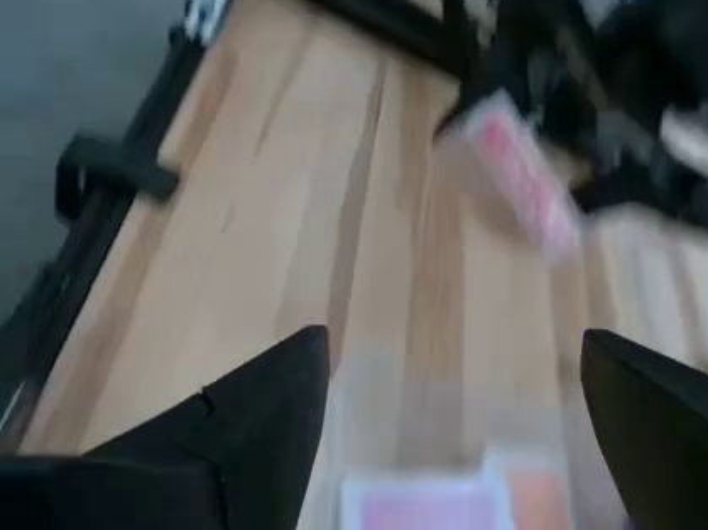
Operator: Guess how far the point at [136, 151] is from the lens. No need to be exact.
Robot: Around 34 centimetres.
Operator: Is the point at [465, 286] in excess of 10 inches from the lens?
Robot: yes
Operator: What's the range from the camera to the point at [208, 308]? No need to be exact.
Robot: The camera is 32 centimetres from the point at [208, 308].
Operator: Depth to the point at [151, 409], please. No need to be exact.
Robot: 28 centimetres or so.
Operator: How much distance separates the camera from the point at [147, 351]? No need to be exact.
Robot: 30 centimetres from the camera.
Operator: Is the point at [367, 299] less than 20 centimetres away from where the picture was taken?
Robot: no
